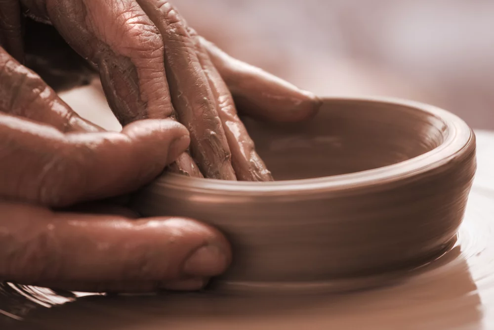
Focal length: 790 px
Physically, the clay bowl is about 0.105 meters in length.
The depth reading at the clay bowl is 0.239 meters.
